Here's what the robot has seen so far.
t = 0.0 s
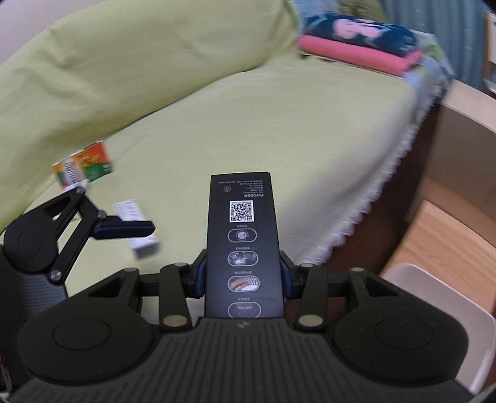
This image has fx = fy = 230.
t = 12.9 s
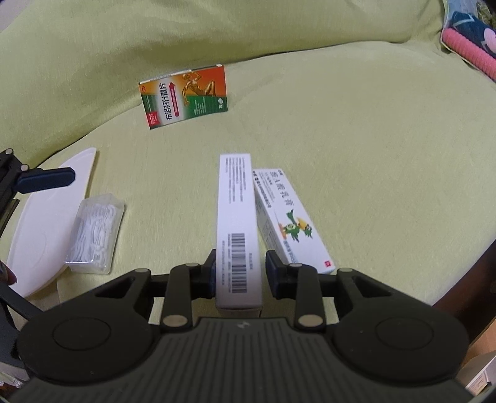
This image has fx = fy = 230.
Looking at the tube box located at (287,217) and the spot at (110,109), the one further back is the spot at (110,109).
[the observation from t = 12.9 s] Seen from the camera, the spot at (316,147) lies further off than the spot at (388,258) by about 10 cm.
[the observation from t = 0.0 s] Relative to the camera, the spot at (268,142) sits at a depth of 41 cm.
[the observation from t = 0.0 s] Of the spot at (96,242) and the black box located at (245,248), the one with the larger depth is the spot at (96,242).
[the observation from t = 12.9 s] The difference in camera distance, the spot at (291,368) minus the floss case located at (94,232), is -16 cm.
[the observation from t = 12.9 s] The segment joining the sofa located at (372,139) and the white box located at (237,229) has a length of 23 cm.
